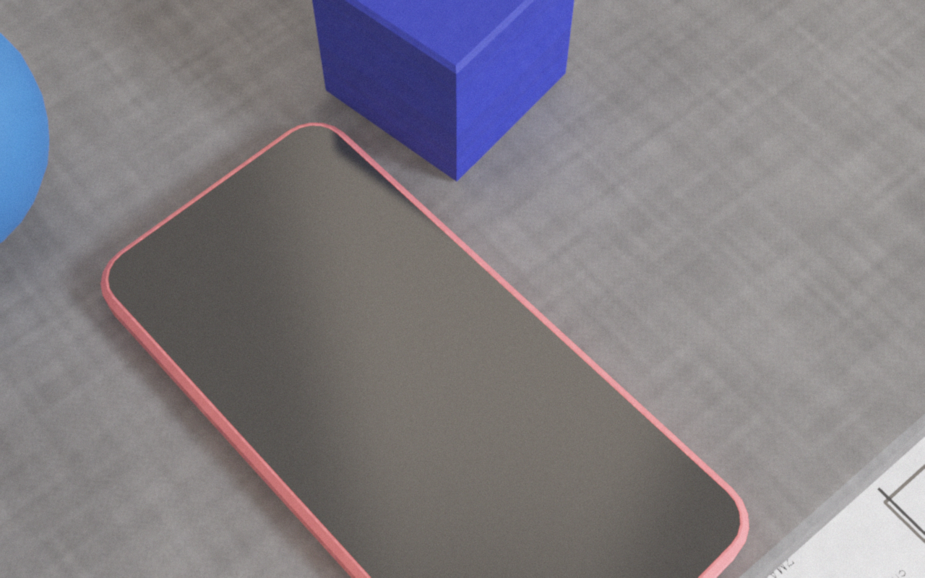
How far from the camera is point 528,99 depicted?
311mm

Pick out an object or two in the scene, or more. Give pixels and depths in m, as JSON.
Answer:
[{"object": "phone", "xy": [407, 384], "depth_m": 0.271}]

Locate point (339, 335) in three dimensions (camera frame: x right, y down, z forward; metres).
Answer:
(-0.027, 0.010, 0.276)

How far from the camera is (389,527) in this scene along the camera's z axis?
255mm

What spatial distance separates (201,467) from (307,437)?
25mm

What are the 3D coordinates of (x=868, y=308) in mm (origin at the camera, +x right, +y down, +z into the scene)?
(94, 5, 289)

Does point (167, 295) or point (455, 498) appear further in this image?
point (167, 295)

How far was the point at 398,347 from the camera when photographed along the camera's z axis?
27.5 cm

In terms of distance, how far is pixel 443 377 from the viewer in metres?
0.27

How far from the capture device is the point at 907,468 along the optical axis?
4.014 feet

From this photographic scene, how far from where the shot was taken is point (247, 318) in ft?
0.91

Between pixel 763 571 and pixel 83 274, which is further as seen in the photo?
pixel 83 274

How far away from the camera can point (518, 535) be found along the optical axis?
0.834 feet

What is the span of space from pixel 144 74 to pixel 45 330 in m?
0.08

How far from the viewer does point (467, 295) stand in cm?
28.1

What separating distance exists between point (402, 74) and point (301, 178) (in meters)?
0.04

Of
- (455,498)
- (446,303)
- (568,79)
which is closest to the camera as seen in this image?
(455,498)

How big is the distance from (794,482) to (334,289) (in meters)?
0.11
